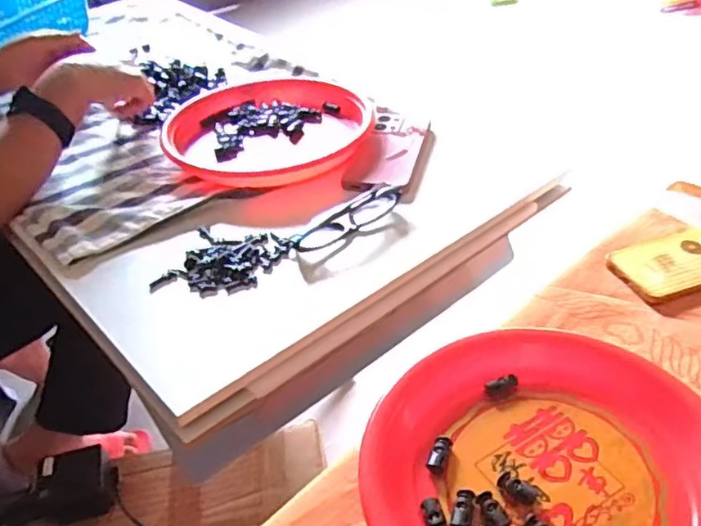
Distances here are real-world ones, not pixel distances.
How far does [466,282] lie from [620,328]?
25.7 cm

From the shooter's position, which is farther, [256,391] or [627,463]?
[256,391]

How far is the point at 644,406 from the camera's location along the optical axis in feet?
1.465

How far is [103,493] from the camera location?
76.3 cm

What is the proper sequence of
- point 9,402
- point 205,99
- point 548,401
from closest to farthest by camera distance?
point 548,401 < point 205,99 < point 9,402

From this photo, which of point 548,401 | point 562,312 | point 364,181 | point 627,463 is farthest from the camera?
point 364,181

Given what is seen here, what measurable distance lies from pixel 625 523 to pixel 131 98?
72.8 centimetres

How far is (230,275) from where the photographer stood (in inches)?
23.09

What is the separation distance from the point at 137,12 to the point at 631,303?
107.3 centimetres

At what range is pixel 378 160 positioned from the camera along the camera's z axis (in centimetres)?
71.9

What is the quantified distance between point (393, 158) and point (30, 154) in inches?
15.84

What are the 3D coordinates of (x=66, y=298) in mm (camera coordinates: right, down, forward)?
(-270, 36, 603)

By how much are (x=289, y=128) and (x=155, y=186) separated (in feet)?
0.597

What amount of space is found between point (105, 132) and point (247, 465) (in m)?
0.476

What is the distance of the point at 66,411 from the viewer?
915mm

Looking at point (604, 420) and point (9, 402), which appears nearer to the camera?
point (604, 420)

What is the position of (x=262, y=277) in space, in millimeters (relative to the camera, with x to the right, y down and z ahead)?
(-82, 15, 585)

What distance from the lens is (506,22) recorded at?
255.3 centimetres

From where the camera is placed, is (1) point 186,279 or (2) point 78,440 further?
(2) point 78,440

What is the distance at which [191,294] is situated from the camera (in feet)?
1.877

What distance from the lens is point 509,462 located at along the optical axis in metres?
0.425

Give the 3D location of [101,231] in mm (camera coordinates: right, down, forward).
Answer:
(-254, -31, 654)

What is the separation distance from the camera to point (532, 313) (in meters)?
0.554
